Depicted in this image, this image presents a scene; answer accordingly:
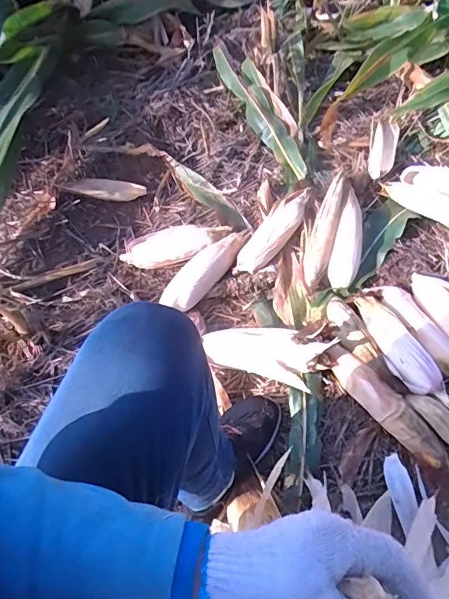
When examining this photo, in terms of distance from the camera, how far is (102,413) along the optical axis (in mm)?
389

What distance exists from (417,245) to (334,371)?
0.373 metres

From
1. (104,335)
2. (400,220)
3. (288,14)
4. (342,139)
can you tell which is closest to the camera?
(104,335)

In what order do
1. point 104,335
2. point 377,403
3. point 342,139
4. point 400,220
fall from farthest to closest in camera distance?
point 342,139 → point 400,220 → point 377,403 → point 104,335

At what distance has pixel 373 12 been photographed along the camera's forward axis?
4.685ft

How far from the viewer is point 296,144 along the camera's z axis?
3.796 feet

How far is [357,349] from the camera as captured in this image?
0.853 metres

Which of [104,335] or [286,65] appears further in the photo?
[286,65]

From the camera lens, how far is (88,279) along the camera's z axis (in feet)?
3.510

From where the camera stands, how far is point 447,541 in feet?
2.271

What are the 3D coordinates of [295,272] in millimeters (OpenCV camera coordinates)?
(160, -60, 1002)

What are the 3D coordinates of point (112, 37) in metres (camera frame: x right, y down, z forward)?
(-0.400, -0.937, 1.592)

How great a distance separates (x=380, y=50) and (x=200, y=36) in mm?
588

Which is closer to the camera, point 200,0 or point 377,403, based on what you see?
point 377,403

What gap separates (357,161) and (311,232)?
0.848 ft

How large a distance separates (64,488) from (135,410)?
9.6cm

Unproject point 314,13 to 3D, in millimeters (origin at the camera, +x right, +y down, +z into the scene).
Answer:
(301, -956, 1488)

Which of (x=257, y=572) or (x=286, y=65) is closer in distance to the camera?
(x=257, y=572)

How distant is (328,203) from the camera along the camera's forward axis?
1007 mm

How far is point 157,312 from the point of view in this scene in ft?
1.411

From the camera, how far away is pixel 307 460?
0.770 meters

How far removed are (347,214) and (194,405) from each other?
69.7 centimetres

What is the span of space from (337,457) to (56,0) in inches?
64.26
